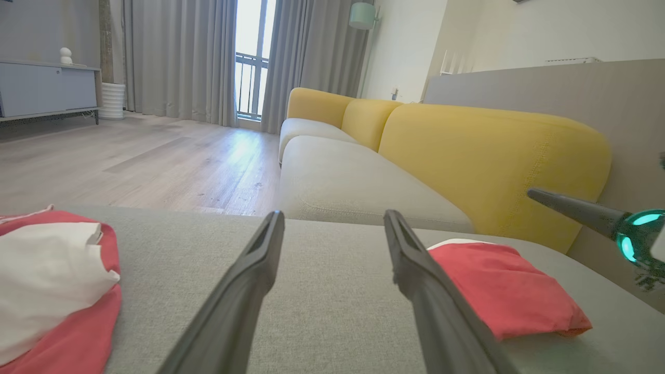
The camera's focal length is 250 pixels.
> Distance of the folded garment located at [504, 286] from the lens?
It's 11.0 inches away.
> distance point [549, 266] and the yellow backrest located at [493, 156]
My estimate is 16.1 inches.
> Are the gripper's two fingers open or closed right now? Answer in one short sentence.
The gripper is open, with a clear gap between its fingers.
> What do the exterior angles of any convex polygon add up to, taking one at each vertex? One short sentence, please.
They always add up to 360 degrees.
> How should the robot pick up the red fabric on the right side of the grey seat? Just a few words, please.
Pinch an edge gently and lift
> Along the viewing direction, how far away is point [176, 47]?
I'd say 121.2 inches.
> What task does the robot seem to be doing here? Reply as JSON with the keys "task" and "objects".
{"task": "handling or tidying cloth items on a sofa", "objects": ["red and white fabric items"]}
